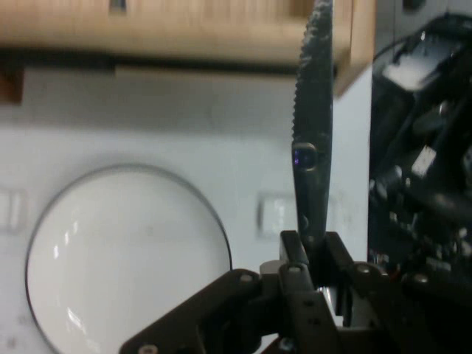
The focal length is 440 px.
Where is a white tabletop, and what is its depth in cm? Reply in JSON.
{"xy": [184, 119], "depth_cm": 43.4}
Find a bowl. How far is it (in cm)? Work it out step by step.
Location: (125, 258)
Edge pixels: (36, 323), (195, 188)
Span in pixels = sqrt((195 - 36)**2 + (323 - 188)**2) = 209 px
True span ~ 18.1 cm
Depth = focal length * true span / span in pixels = 440 * 18.1 / 209 = 38.1 cm
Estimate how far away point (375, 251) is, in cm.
79.1
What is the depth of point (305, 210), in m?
0.175
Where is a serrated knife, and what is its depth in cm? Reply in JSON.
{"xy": [313, 125], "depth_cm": 17.5}
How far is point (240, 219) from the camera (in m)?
0.424
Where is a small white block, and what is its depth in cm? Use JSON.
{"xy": [274, 214], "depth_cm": 40.8}
